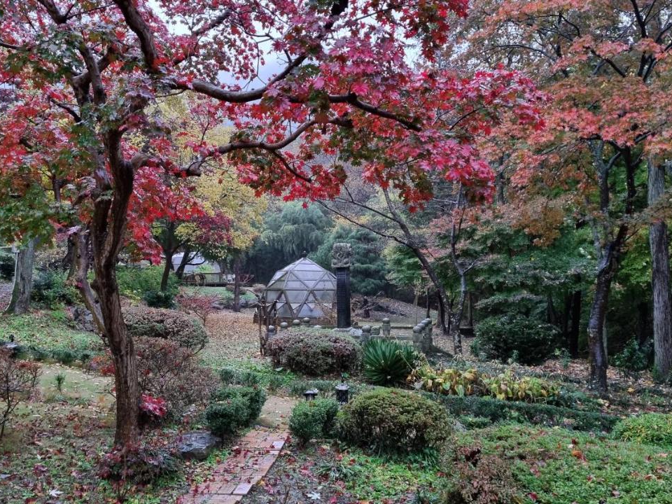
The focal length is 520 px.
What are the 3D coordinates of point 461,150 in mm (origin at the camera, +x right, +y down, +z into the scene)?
(925, -749, 3938)

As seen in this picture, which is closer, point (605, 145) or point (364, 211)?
point (605, 145)

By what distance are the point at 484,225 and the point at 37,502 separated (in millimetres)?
12061

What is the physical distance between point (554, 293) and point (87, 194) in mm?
12669

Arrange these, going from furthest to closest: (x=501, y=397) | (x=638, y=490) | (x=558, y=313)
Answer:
(x=558, y=313) > (x=501, y=397) > (x=638, y=490)

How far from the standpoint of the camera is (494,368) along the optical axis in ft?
31.3

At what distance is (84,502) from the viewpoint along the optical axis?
12.4 ft

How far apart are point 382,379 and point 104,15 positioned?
652 centimetres

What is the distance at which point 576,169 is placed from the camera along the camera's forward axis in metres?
10.6

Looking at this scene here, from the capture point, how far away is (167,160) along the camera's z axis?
15.0 ft

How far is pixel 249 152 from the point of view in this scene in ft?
17.4

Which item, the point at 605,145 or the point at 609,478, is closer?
the point at 609,478

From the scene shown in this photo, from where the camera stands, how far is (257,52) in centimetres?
564

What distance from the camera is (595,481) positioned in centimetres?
351

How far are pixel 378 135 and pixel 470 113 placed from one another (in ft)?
2.58

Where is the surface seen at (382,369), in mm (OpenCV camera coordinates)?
(759, 1948, 8708)

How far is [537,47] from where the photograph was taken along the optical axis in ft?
46.3

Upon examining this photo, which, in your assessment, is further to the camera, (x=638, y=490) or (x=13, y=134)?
(x=13, y=134)

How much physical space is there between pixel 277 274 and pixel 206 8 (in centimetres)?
1791

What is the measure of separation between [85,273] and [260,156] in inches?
79.8

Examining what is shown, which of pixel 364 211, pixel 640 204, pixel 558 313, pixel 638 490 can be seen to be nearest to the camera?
pixel 638 490

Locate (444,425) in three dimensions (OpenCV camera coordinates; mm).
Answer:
(1090, 1765, 5385)

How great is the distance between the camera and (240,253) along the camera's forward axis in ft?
85.5
